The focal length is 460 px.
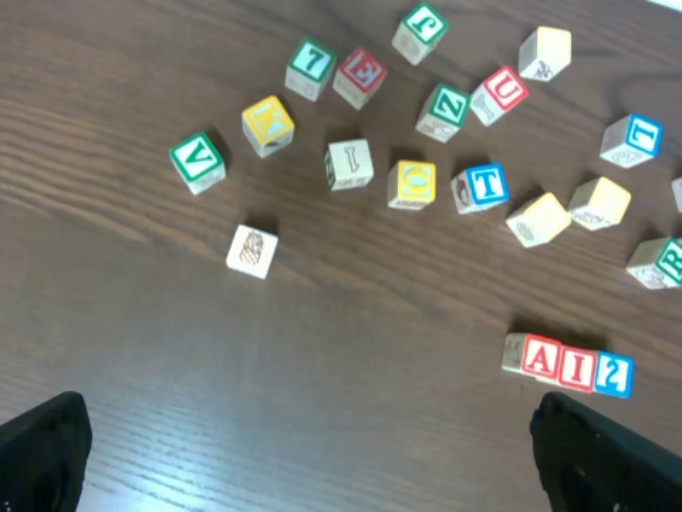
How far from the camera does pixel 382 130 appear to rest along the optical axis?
394 mm

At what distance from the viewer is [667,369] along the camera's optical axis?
40.9cm

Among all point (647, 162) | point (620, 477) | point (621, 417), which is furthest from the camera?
point (647, 162)

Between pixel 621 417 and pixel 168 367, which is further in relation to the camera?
pixel 621 417

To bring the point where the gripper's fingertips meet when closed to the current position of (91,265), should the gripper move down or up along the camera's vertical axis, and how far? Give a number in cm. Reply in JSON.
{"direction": "up", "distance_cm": 2.7}

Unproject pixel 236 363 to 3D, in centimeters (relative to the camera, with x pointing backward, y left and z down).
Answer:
(-34.5, 8.0, 8.1)

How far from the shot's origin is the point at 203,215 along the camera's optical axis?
0.356 m

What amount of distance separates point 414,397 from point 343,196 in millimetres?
169

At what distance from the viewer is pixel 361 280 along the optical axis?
372 millimetres

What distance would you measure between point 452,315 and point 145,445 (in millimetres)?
255

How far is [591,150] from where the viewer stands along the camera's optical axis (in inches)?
16.82

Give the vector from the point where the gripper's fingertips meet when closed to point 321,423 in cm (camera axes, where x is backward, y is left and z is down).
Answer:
(-25.5, 0.7, 9.3)

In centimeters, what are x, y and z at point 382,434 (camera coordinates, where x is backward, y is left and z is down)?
(-35.7, -3.1, 13.7)

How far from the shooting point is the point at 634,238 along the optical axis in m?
0.422

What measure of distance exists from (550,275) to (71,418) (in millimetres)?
390

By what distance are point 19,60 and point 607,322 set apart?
52.9 centimetres

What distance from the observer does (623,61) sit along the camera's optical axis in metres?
0.447

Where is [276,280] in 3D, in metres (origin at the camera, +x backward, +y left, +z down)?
(-0.359, 0.051, 0.019)

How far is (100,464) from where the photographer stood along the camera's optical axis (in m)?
0.317

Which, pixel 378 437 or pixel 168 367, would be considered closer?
pixel 168 367

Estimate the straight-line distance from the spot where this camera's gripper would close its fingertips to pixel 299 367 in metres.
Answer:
0.264

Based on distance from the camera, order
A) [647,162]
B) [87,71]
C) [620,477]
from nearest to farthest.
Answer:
1. [620,477]
2. [87,71]
3. [647,162]

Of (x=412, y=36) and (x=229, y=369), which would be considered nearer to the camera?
(x=229, y=369)

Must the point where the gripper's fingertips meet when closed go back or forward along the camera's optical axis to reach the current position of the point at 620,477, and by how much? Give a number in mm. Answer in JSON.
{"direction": "back", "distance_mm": 21}

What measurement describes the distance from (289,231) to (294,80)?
0.398ft

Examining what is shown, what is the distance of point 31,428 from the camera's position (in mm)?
74

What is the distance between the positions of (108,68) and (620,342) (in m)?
0.481
